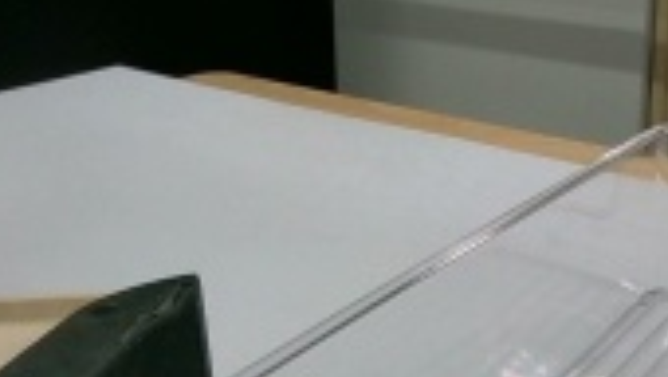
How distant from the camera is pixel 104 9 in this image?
165.4 centimetres

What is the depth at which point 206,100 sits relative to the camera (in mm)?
679

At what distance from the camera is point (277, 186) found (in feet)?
1.622

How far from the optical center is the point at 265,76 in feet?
5.706

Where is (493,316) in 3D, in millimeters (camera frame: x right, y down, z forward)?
(47, 38, 249)

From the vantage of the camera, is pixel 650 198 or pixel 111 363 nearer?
pixel 111 363

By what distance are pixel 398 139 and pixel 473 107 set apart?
1305mm

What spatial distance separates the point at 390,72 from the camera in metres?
1.969

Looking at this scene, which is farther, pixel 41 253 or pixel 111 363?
pixel 41 253

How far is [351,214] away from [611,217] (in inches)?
6.96

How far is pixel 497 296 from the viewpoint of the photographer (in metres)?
0.248

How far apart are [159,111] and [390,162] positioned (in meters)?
0.209

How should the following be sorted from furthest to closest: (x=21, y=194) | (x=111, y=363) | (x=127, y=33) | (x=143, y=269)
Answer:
(x=127, y=33) → (x=21, y=194) → (x=143, y=269) → (x=111, y=363)

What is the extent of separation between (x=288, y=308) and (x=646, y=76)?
1.329 m

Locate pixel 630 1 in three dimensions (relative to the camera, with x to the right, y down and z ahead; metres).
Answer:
(0.534, -0.341, 1.497)

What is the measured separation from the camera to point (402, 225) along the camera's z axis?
0.428 m

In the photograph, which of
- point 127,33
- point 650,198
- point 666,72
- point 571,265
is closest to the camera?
point 571,265

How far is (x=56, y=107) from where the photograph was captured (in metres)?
0.683

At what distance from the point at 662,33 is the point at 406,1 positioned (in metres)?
0.584

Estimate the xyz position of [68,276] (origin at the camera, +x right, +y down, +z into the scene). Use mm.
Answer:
(-112, 40, 405)

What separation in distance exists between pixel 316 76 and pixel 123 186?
50.76 inches

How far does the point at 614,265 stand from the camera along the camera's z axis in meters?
0.308

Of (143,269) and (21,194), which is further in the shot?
(21,194)
